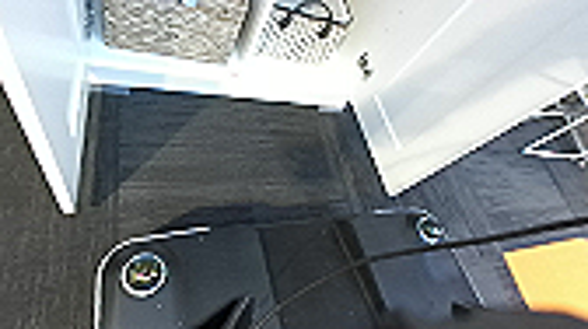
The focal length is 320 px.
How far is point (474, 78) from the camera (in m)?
0.730
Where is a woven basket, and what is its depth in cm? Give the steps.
Location: (169, 26)
Opposite edges: (106, 31), (236, 31)
Size in the image = 236 - 106 = 130 px
Physical size ≈ 30.3 cm
Distance = focal length · physical size / size in the image = 320 · 30.3 / 130 = 74.6 cm
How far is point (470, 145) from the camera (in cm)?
74.6
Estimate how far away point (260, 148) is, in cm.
93.6
